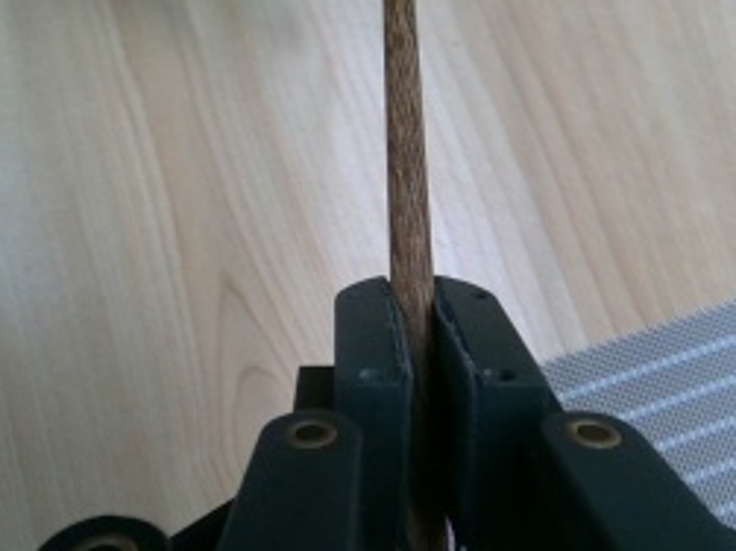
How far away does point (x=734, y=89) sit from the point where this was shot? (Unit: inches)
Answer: I'd say 9.7 in.
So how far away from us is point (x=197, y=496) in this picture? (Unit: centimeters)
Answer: It's roughly 19.0 cm from the lens.
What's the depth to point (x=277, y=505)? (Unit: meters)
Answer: 0.061 m or so.
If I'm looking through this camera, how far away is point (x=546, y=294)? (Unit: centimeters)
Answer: Estimated at 21.8 cm.
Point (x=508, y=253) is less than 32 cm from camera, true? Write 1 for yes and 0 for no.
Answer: 1
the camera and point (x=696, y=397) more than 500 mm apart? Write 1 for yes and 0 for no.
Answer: 0
